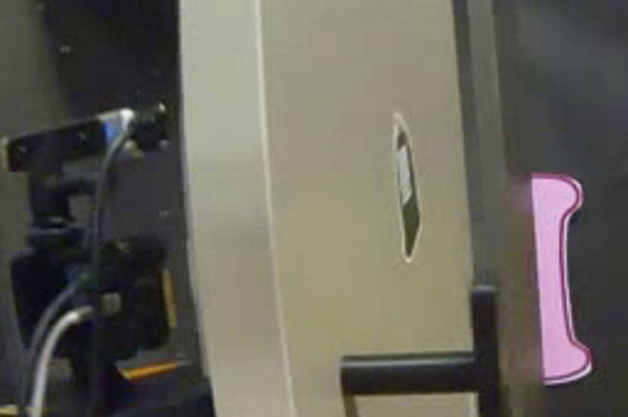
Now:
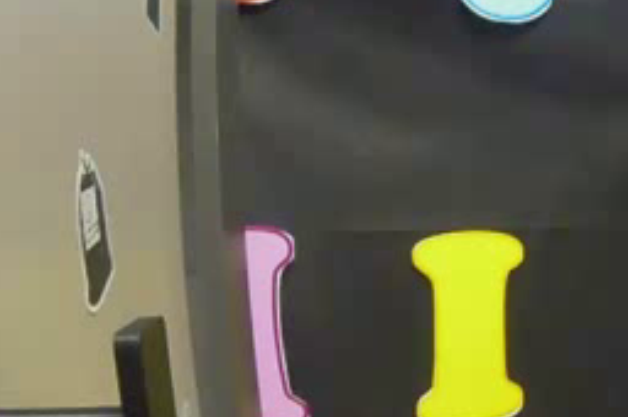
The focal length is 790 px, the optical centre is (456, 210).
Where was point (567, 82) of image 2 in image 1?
out of view
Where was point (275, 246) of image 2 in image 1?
[563, 193]
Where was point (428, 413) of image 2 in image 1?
out of view
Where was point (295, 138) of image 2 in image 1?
[582, 87]
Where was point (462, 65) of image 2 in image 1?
out of view
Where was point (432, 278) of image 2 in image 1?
out of view
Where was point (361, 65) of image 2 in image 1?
out of view
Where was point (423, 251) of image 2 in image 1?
out of view
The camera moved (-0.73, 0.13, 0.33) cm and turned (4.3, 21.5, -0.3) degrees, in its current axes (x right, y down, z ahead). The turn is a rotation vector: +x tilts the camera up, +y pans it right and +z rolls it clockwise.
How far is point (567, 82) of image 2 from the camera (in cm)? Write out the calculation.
In image 1: out of view, so can't triangulate
Estimated depth ~ 105.1 cm
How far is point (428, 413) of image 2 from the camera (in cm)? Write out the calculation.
In image 1: out of view, so can't triangulate
Estimated depth ~ 98.3 cm
